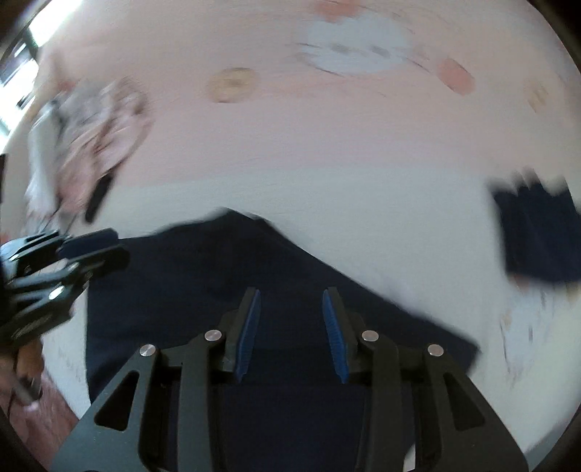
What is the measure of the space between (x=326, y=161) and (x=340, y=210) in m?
0.077

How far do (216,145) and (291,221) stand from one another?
7.52 inches

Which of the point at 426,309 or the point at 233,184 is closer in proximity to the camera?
the point at 426,309

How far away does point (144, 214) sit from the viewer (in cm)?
30.0

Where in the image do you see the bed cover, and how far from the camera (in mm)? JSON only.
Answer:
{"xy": [290, 127], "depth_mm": 306}

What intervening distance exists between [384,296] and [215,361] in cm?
18.3

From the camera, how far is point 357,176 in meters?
0.263

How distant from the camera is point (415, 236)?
0.222m

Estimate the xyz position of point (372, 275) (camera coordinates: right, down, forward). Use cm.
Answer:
(8.4, 3.4, 21.5)

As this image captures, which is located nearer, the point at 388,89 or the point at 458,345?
the point at 458,345

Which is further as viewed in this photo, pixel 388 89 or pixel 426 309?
pixel 388 89

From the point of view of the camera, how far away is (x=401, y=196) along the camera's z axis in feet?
0.799

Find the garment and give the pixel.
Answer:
(225, 276)

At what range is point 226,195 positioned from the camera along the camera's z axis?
0.283m

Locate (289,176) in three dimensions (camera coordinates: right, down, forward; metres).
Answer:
(0.000, -0.084, 0.278)

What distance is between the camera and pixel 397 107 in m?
0.260

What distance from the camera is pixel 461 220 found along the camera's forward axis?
0.217m

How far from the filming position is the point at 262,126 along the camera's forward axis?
0.313m

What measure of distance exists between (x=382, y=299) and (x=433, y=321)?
63 mm
